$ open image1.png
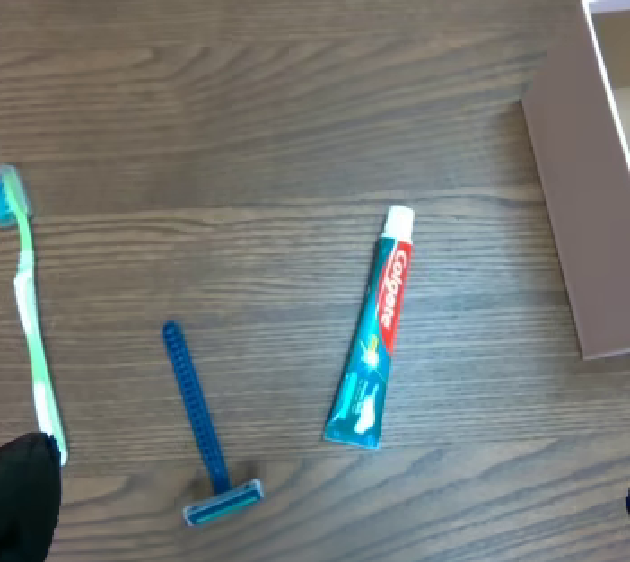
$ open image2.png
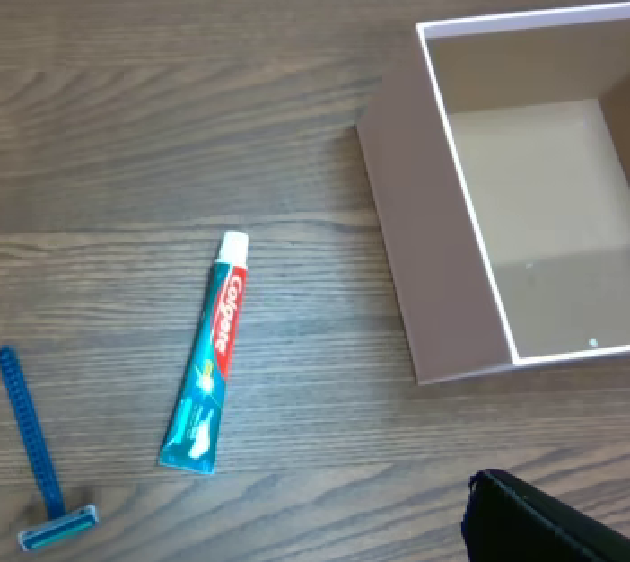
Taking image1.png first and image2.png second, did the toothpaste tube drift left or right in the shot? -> Left
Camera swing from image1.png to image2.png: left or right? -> Right
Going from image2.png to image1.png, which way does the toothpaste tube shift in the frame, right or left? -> Right
